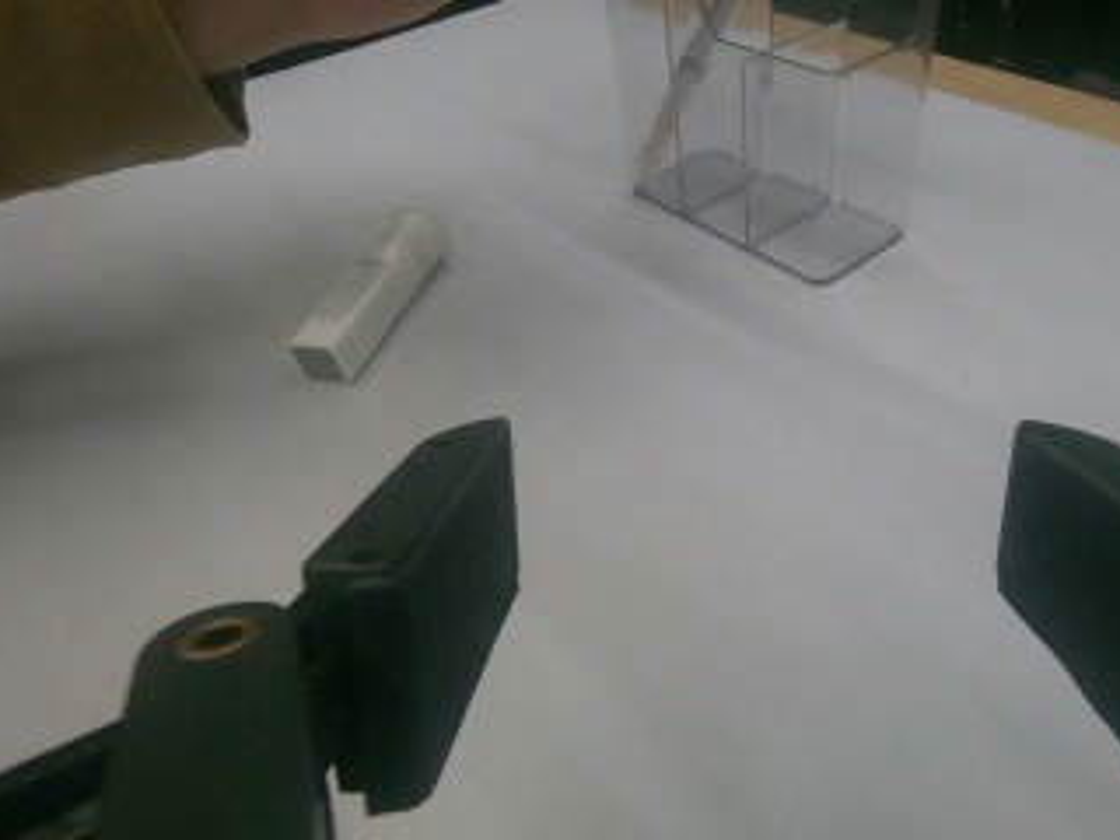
Query: Which sideways nudge to the tan sleeve at (71, 89) is the risky one with the short white marker at (369, 295) nearby, left or right from the camera's view?
(1) right (2) left
Result: (1)
Query: Someone faces the lens and wants the tan sleeve at (71, 89). Starting from the short white marker at (369, 295), which way should they reach, their left or right?
(1) right (2) left
Result: (1)
